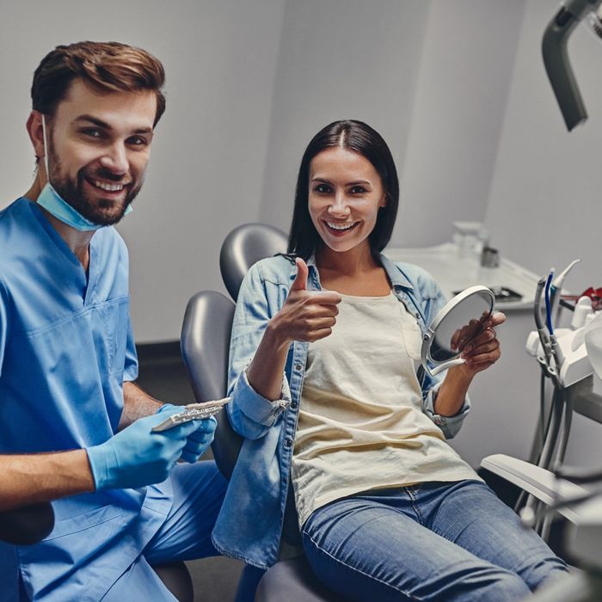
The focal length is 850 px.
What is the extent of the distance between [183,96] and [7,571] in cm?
210

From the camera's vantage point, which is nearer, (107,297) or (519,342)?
(107,297)

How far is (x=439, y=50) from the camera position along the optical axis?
113 inches

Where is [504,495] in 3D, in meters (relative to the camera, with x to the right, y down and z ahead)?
(0.64, 0.61, 2.69)

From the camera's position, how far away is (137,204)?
124 inches

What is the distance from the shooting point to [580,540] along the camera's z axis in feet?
1.60

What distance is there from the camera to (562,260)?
317 centimetres

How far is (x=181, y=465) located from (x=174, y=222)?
1643mm

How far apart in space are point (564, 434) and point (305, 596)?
0.84 meters

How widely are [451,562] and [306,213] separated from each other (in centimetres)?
81

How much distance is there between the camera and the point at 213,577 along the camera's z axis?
2.26 metres

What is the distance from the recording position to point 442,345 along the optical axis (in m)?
1.69

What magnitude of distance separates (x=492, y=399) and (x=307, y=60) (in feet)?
4.66

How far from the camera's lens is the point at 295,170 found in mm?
3262

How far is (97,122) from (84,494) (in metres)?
0.63

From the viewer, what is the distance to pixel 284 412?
1.67 m

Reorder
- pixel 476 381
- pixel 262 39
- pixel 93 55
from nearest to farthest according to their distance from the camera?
pixel 93 55, pixel 476 381, pixel 262 39

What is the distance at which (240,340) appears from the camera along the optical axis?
171 centimetres

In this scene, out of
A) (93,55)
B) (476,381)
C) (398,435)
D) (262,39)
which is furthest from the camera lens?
(262,39)

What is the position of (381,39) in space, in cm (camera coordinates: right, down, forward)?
(28, -91, 294)

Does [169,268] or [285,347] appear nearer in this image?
[285,347]

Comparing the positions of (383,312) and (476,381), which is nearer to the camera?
(383,312)

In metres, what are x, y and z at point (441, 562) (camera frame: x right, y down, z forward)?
(0.23, 0.43, 1.40)
